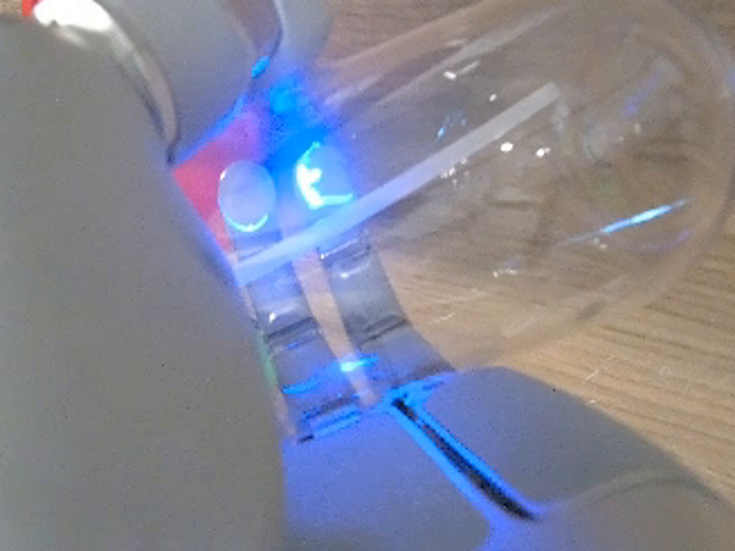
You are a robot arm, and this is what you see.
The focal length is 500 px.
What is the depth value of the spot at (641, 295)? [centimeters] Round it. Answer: It's about 24 centimetres away.
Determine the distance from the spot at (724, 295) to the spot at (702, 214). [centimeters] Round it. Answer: That's roughly 4 centimetres.
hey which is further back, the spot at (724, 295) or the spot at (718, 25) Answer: Probably the spot at (724, 295).
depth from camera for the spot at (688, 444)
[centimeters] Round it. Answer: Roughly 27 centimetres from the viewpoint.
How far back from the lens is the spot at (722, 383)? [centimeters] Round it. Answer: Roughly 25 centimetres.
